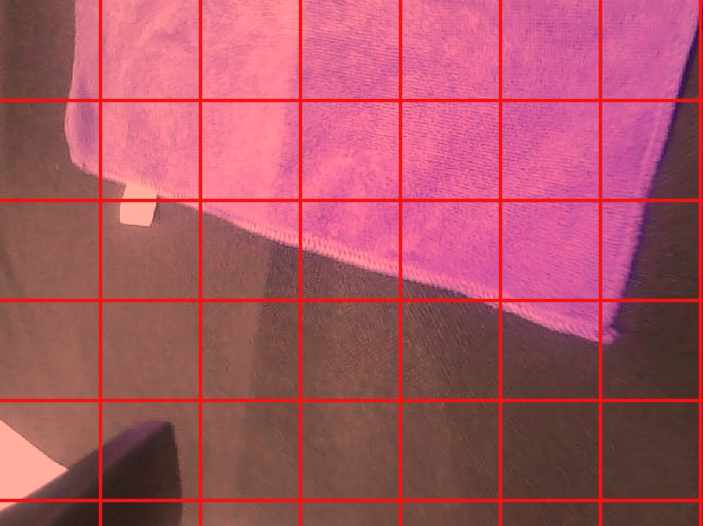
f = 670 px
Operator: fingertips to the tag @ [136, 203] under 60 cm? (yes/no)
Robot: Yes.
